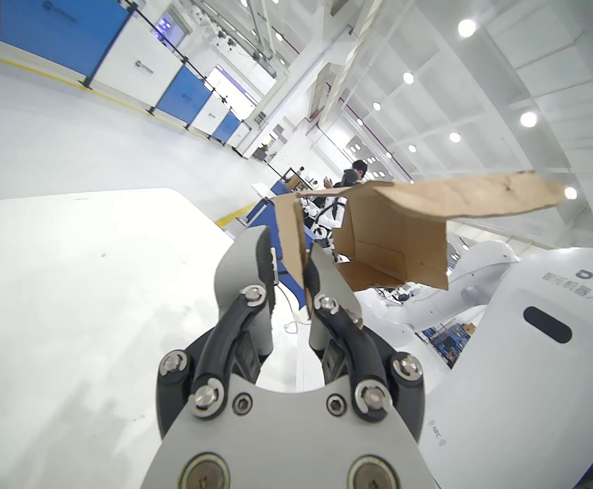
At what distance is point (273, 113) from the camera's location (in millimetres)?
5154

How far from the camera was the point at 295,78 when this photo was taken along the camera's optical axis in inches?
185.05

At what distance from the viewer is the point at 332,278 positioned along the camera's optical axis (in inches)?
4.20

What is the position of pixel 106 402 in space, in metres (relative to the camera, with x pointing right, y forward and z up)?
(-0.201, 0.228, -0.168)

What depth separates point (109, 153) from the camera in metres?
1.911

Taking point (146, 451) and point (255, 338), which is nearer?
point (255, 338)

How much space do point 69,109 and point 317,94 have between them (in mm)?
5783

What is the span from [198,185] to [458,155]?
17.025 ft

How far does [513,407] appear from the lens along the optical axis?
25.5 centimetres

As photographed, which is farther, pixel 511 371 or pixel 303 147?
pixel 303 147

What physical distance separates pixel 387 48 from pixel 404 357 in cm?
561.2

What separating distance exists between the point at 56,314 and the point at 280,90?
19.566 feet

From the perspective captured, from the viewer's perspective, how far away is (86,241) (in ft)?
1.160

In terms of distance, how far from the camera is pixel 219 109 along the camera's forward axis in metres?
4.673

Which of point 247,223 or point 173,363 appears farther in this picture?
point 247,223

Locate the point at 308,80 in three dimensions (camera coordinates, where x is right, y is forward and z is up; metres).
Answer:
(0.438, 4.682, 3.695)

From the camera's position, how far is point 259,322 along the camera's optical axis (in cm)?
8.8

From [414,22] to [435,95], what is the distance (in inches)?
49.97

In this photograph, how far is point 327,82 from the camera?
594.5cm

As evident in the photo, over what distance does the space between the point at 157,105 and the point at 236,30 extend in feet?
11.135

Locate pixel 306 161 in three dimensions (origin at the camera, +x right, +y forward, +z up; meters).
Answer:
(0.527, 6.326, 2.547)

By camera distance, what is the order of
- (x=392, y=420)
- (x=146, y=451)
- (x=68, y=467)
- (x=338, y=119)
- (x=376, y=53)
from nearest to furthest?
1. (x=392, y=420)
2. (x=68, y=467)
3. (x=146, y=451)
4. (x=376, y=53)
5. (x=338, y=119)

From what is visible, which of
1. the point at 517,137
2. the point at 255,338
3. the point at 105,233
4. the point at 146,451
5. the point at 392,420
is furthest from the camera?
the point at 517,137
